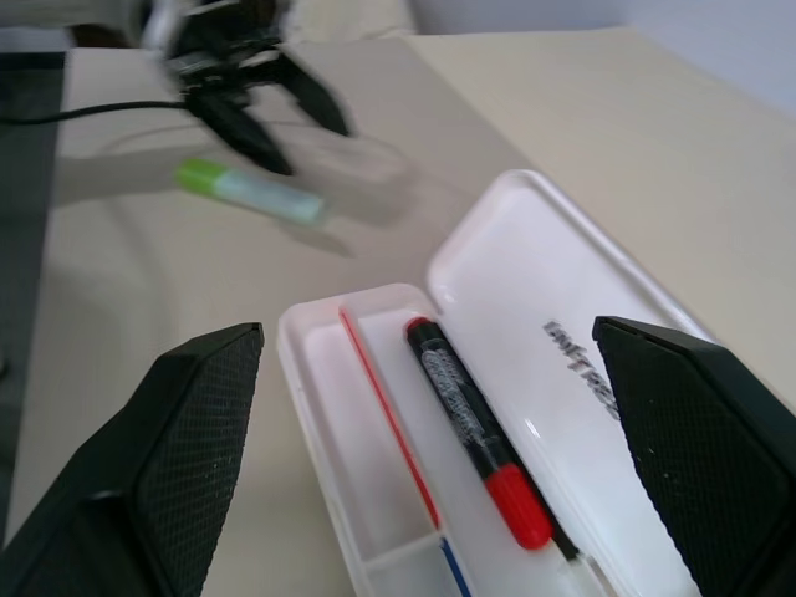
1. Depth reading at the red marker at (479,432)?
That's 9 in.
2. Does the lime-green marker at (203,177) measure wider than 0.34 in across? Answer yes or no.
yes
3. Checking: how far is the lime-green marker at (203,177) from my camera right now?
13 in.
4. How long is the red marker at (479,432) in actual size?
Somewhere around 5 in.
